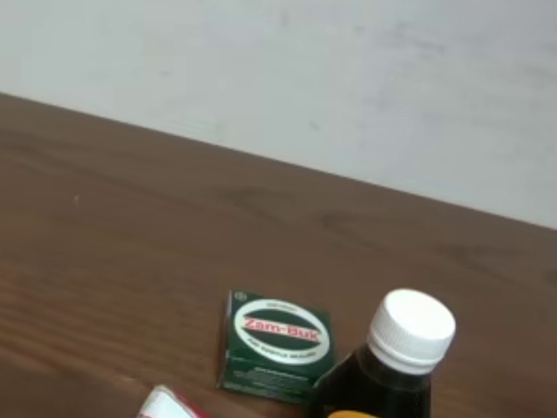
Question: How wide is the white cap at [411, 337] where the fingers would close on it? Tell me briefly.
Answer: The span of the white cap at [411, 337] from edge to edge is 29 millimeters.

